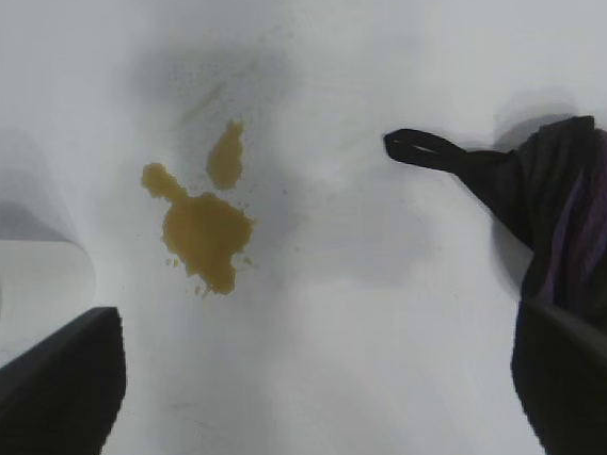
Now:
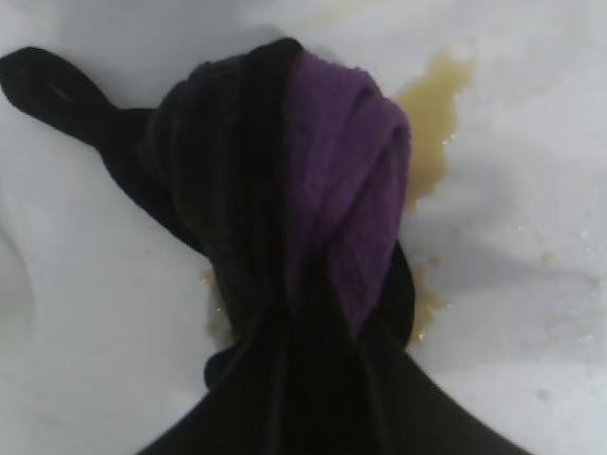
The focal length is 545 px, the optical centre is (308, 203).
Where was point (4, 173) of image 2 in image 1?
[65, 221]
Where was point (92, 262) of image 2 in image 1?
[108, 252]
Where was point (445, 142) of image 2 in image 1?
[239, 158]
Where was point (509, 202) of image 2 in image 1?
[269, 176]
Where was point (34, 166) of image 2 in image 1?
[78, 215]
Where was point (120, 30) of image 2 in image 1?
[104, 146]
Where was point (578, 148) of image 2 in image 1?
[290, 147]
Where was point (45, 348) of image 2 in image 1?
[94, 298]
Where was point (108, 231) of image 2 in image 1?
[112, 235]
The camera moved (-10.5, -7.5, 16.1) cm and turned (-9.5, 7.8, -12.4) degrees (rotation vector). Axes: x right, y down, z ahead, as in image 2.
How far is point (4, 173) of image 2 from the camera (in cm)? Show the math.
In image 1: (65, 221)
Lens distortion: small
Corrected for the turn = (65, 221) rotated by (9.5, -7.8, 12.4) degrees = (-23, 62)
Parallax in y = 62 - 173 = -111 px
Pixels from centre = 62 - 203 = -141 px
Depth = (focal length * move down - pixels from centre * move ahead) / parallax = (545 * (-7.5) - (-141) * 16.1) / (-111) = (-4087.5 - (-2270.1)) / (-111) = -1817.4 / (-111) = 16.4 cm
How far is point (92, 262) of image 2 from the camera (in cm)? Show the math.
In image 1: (108, 252)
Lens distortion: small
Corrected for the turn = (108, 252) rotated by (9.5, -7.8, 12.4) degrees = (21, 107)
Parallax in y = 107 - 262 = -155 px
Pixels from centre = 107 - 203 = -96 px
Depth = (focal length * move down - pixels from centre * move ahead) / parallax = (545 * (-7.5) - (-96) * 16.1) / (-155) = (-4087.5 - (-1545.6)) / (-155) = -2541.9 / (-155) = 16.4 cm
